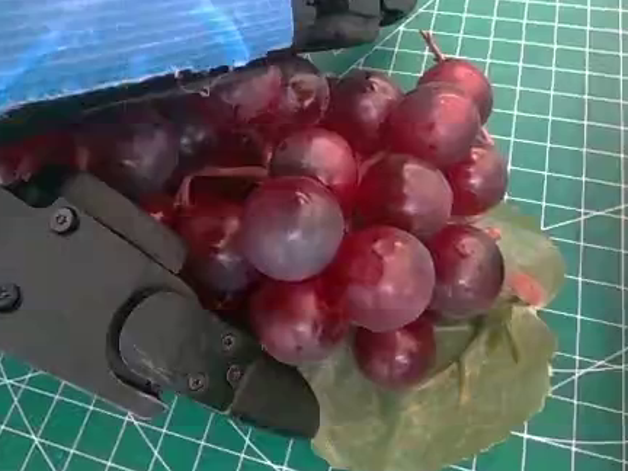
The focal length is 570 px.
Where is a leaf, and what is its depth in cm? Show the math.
Location: (478, 396)
Edges: (322, 426), (548, 372)
Span in pixels = √((548 − 322)² + (426 − 372)²) = 232 px
Real span ≈ 4.7 cm
Depth = focal length × real span / span in pixels = 570 × 4.7 / 232 = 11.5 cm
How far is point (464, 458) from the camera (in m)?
0.11
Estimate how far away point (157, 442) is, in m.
0.12
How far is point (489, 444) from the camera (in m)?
0.11
